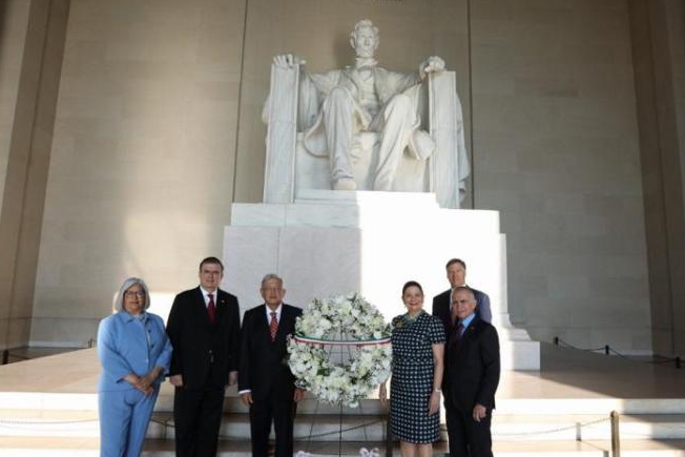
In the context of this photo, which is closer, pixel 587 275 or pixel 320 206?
pixel 320 206

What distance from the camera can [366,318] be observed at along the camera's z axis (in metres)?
3.01

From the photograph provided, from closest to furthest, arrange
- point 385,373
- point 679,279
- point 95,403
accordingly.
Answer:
point 385,373
point 95,403
point 679,279

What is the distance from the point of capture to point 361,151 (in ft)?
21.6

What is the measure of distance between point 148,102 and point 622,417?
831cm

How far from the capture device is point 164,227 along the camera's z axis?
354 inches

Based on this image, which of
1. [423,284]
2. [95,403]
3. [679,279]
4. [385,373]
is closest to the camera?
[385,373]

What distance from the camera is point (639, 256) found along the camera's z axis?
907 centimetres

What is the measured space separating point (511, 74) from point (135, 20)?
21.6 ft

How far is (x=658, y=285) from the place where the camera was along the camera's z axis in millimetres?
8773

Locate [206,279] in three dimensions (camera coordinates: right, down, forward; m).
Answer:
(-0.80, 0.31, 3.28)

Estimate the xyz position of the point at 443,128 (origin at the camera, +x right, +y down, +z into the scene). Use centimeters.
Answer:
(124, -121, 663)

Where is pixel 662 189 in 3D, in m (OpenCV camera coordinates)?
(5.22, -0.63, 8.75)

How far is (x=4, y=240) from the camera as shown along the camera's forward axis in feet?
25.9

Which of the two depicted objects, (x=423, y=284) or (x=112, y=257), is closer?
(x=423, y=284)

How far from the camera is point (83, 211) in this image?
895 centimetres

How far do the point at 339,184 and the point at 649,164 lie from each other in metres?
6.01

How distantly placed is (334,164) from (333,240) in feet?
3.31

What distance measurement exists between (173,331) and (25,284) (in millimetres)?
6522

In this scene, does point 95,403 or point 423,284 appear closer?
point 95,403

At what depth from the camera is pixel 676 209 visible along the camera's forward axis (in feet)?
27.4

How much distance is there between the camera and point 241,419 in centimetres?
394

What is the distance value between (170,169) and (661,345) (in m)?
8.48
